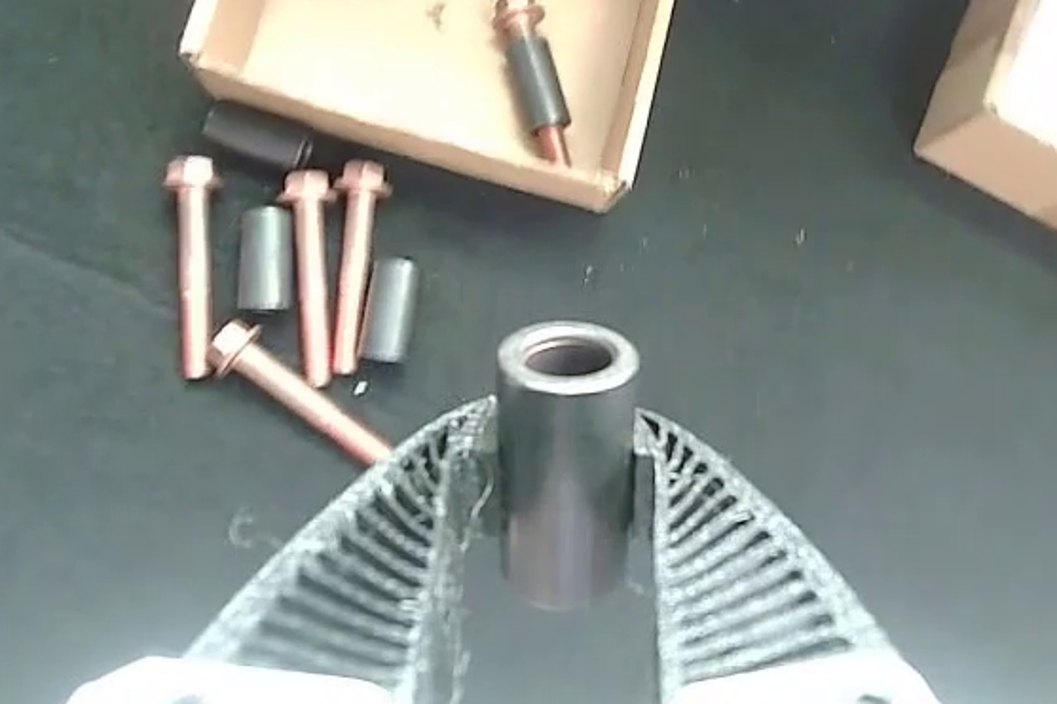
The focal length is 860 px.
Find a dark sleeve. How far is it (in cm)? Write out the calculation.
Location: (568, 490)
Edges: (568, 321), (568, 610)
Size in pixels = 610 − 321 = 289 px
Actual size ≈ 4.2 cm
Depth = focal length × actual size / size in pixels = 860 × 4.2 / 289 = 12.5 cm
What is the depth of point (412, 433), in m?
0.33
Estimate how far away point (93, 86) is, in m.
0.33
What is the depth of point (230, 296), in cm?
32.5
